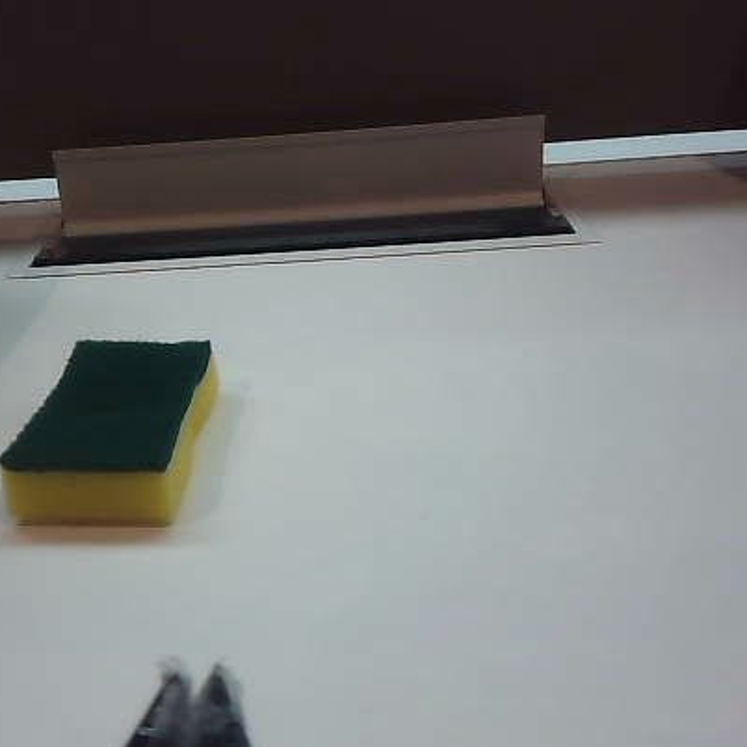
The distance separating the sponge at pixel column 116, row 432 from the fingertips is 268mm.
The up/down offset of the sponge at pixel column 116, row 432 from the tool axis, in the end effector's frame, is 133mm down.
